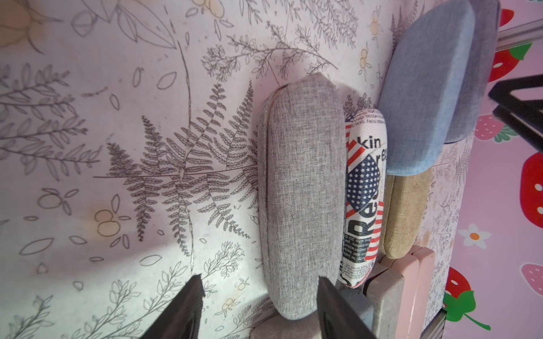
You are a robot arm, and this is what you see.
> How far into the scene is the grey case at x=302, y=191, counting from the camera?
about 0.122 metres
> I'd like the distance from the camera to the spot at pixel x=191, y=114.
about 0.108 metres
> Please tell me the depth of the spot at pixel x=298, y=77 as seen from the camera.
about 0.147 metres
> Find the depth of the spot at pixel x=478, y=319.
about 0.521 metres
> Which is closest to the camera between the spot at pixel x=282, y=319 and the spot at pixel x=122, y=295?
the spot at pixel x=122, y=295
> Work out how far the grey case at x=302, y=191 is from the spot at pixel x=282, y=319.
about 0.110 metres
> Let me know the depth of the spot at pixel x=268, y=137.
about 0.119 metres
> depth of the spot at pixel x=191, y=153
about 0.111 metres
